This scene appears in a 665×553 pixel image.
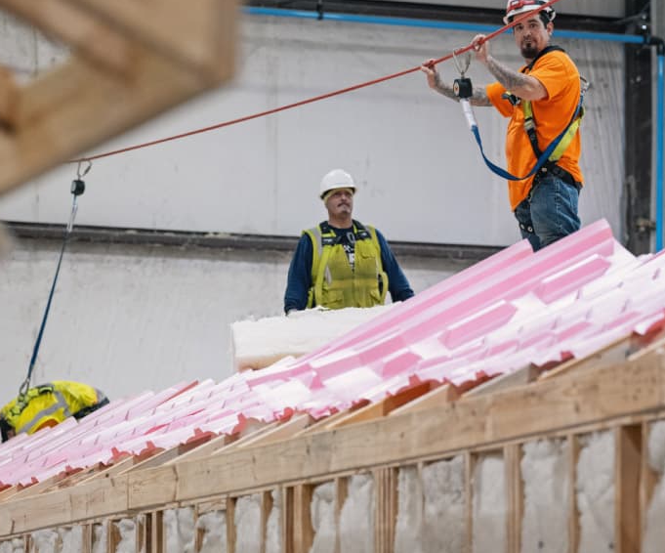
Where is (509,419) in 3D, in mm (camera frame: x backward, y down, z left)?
(-7052, 542, -670)

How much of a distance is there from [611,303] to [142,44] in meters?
4.83

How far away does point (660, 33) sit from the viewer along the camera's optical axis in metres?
20.5

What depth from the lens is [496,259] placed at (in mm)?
11120

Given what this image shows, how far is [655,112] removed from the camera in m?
20.4

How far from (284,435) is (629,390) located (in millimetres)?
2963

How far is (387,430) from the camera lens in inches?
312

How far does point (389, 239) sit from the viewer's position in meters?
19.9

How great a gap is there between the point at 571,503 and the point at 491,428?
0.60m

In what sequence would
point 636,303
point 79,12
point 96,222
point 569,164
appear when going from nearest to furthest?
point 79,12 → point 636,303 → point 569,164 → point 96,222

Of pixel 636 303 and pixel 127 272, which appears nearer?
pixel 636 303

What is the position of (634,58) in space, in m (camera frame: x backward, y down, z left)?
(-20.67, -2.44, -3.38)

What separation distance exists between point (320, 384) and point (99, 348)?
9.62 meters

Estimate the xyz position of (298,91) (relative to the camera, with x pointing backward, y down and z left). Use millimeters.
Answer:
(-19748, -1965, 363)

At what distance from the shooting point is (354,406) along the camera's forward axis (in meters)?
8.70

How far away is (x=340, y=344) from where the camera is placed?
11131 mm

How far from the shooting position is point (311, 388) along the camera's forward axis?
1002 cm

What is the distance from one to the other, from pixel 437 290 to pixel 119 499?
225cm

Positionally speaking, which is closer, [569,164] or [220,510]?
[220,510]

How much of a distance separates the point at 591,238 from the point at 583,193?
432 inches

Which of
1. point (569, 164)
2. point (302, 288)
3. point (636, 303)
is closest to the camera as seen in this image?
point (636, 303)

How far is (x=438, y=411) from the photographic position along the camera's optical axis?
7.57 meters

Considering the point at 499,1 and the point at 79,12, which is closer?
the point at 79,12
